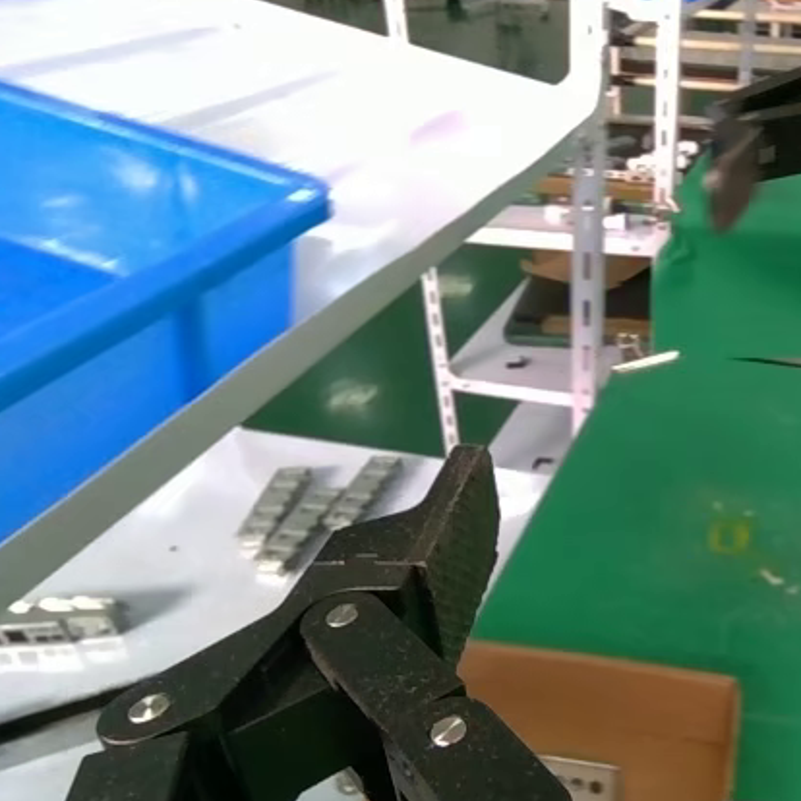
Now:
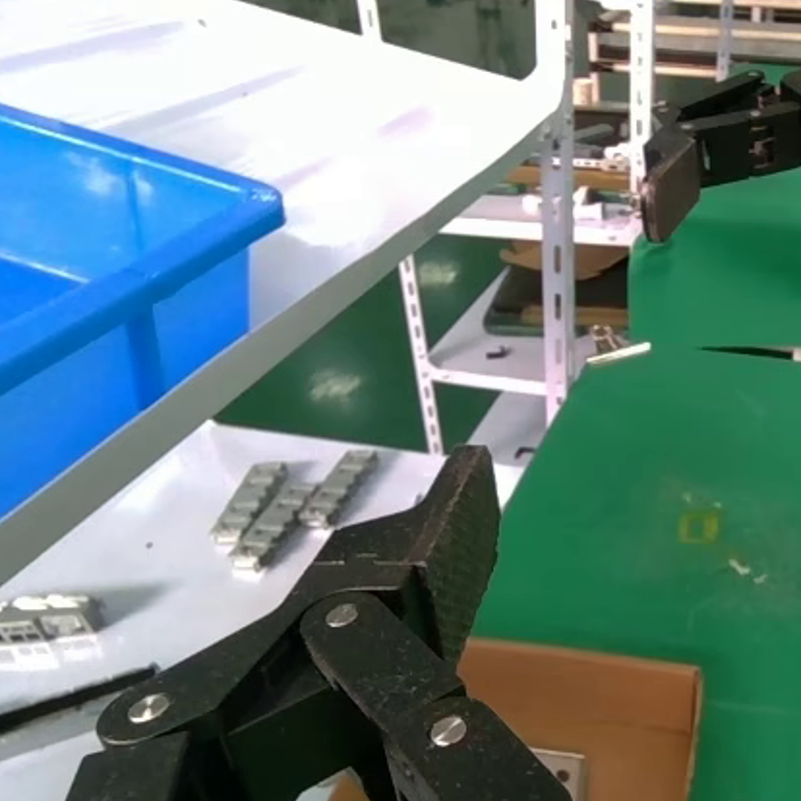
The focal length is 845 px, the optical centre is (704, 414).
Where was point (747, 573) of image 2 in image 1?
[779, 583]
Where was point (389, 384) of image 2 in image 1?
[409, 392]
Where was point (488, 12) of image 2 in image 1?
[508, 28]
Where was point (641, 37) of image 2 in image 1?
[667, 48]
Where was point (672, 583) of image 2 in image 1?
[704, 593]
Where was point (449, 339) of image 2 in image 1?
[469, 349]
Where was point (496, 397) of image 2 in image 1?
[515, 407]
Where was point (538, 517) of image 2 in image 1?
[567, 525]
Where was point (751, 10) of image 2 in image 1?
[770, 26]
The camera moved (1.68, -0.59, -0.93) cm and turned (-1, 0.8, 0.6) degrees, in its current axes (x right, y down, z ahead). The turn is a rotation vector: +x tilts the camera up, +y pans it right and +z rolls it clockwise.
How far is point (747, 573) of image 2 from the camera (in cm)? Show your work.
Match in image 1: (779, 583)
Lens distortion: small
Corrected for the turn = (779, 583) rotated by (1, -0.8, -0.6) degrees = (769, 567)
Shift in x = 769 - 747 = 22 px
Pixels from centre = 769 - 704 = 65 px
Depth = (focal length * move right - pixels from centre * move ahead) / shift = (845 * 1.68 - 65 * (-0.93)) / 22 = (1419.6 - (-60.45)) / 22 = 1480.05 / 22 = 67.3 cm
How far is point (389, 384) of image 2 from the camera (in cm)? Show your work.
Match in image 1: (409, 392)
Lens distortion: small
Corrected for the turn = (409, 392) rotated by (1, -0.8, -0.6) degrees = (395, 380)
Shift in x = 395 - 389 = 6 px, too small to triangulate
Depth by eye ~ 237.6 cm
